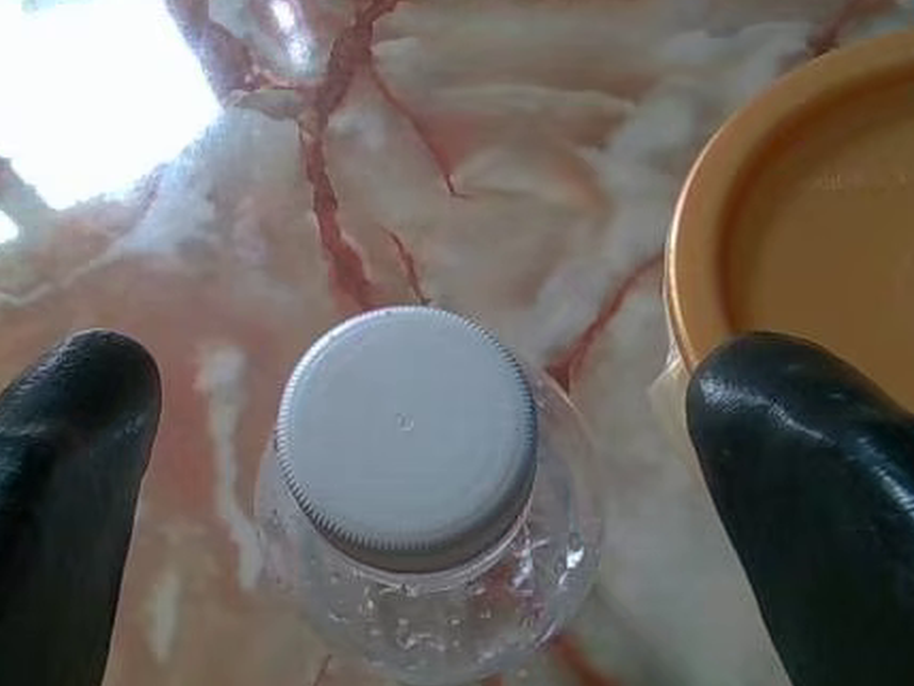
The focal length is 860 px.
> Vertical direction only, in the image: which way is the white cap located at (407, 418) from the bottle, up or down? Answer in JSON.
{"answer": "up"}
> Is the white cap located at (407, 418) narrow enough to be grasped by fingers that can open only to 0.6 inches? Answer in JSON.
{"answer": false}
